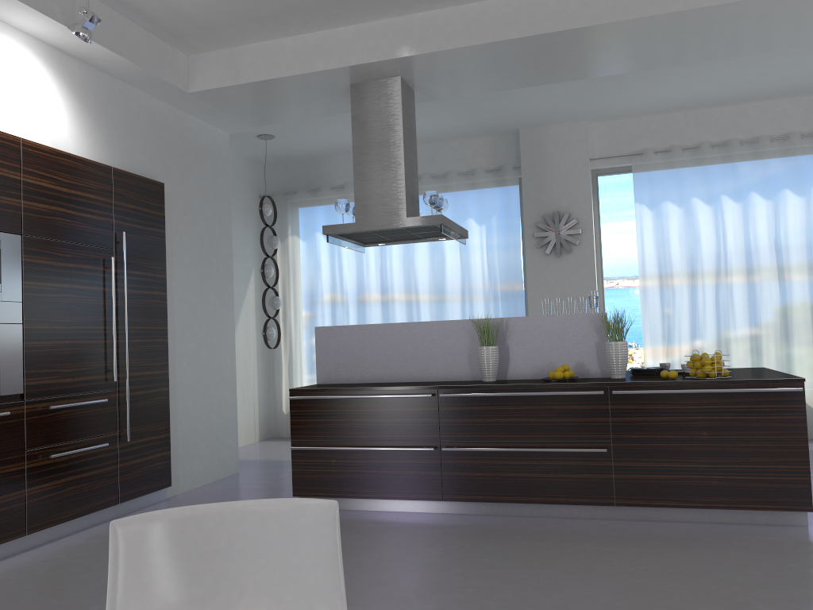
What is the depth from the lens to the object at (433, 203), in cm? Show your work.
Edge pixels: (433, 191), (433, 213)
Physical size across the line of sight ≈ 17.5 cm
Size in the image = 213 − 191 = 22 px
Focal length ≈ 700 px
Depth = focal length × physical size ÷ size in the image = 700 × 17.5 ÷ 22 = 556.8 cm
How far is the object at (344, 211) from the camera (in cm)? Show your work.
Edge pixels: (342, 198), (342, 222)
Physical size across the line of sight ≈ 19.6 cm
Size in the image = 222 − 198 = 24 px
Depth = focal length × physical size ÷ size in the image = 700 × 19.6 ÷ 24 = 571.7 cm
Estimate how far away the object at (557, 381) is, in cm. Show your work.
Edge pixels: (542, 380), (578, 379)
Physical size across the line of sight ≈ 24.3 cm
Size in the image = √((578 − 542)² + (380 − 379)²) = 36 px
Depth = focal length × physical size ÷ size in the image = 700 × 24.3 ÷ 36 = 472.5 cm
